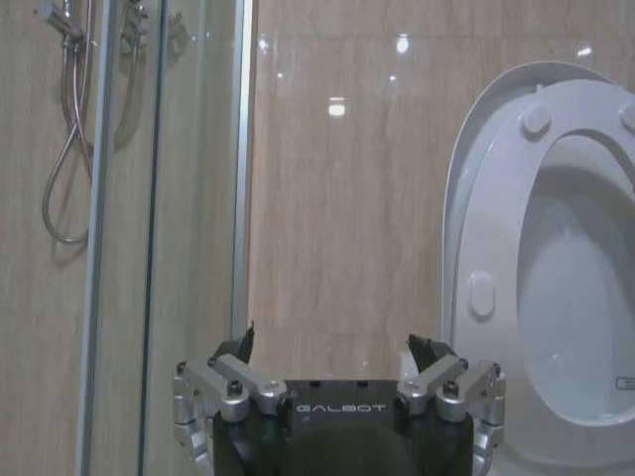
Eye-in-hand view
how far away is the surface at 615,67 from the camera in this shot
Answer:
I'd say 81.6 cm.
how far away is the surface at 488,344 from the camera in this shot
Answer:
I'd say 42.6 cm.
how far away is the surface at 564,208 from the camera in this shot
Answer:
I'd say 52.1 cm.
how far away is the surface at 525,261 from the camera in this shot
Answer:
I'd say 51.3 cm.
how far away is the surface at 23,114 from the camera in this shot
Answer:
I'd say 90.0 cm.
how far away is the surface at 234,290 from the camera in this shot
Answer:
I'd say 76.4 cm.
